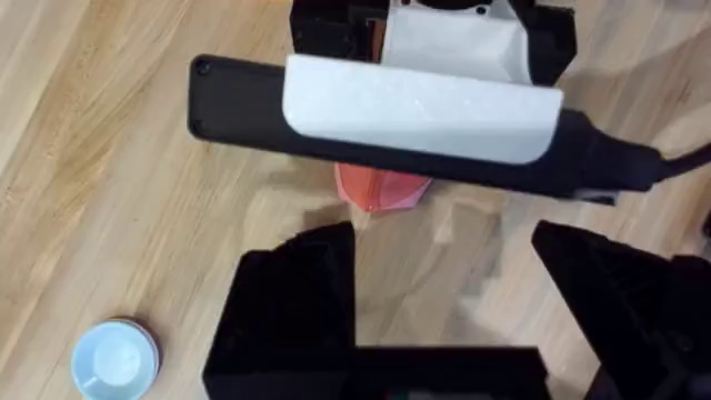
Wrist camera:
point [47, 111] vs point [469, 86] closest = point [469, 86]
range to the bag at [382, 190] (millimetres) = 351
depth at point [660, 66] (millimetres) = 394
